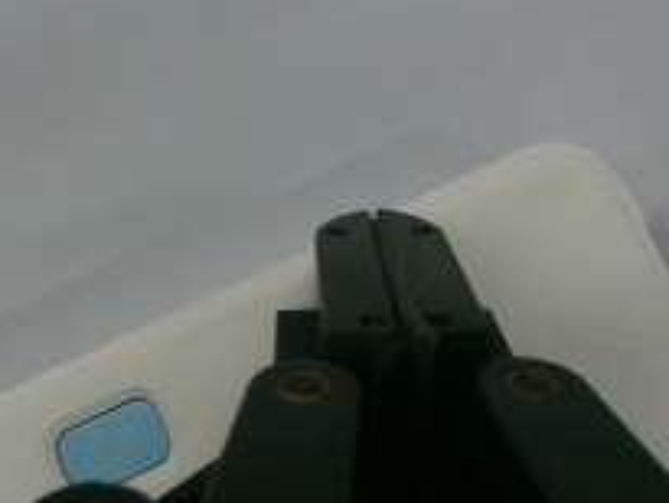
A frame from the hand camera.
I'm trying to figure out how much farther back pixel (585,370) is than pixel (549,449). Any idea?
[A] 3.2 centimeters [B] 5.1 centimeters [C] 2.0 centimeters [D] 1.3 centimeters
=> B
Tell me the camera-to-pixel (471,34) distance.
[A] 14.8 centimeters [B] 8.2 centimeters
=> A
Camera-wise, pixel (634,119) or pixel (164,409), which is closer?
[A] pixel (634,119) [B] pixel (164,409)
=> B
